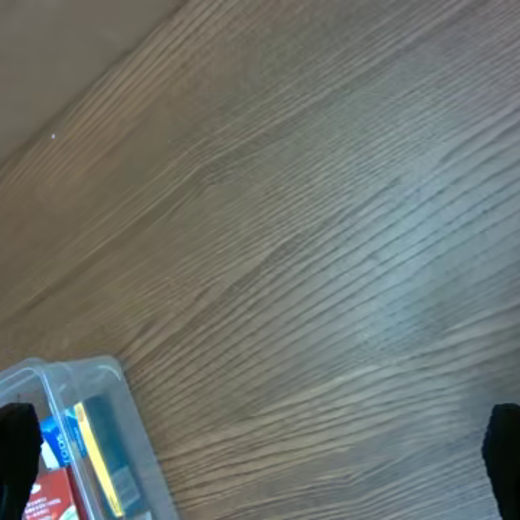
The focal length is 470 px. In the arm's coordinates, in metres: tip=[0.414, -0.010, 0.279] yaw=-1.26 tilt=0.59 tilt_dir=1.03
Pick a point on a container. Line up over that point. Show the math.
Container: at (49, 384)
Going straight down, the gripper lands at: (409, 307)
Gap right in the image ≈ -0.267 m
Gap up in the image ≈ -0.067 m
Image right, in the arm's axes = (cos(yaw), sin(yaw)) = (cos(-1.26), sin(-1.26)) = (0.306, -0.952)
Image up, in the arm's axes = (-sin(yaw), cos(yaw)) = (0.952, 0.306)
Move = gap right * image right + gap up * image up = -0.267 * (0.306, -0.952) + (-0.067) * (0.952, 0.306) = (-0.145, 0.234) m
New position = tip + move = (0.414, -0.010) + (-0.145, 0.234) = (0.269, 0.224) m
Length of the move = sqrt((-0.145)^2 + 0.234^2) = 0.275 m
Lined up before the move (within 0.02 m)? 0.275 >= 0.02, so no
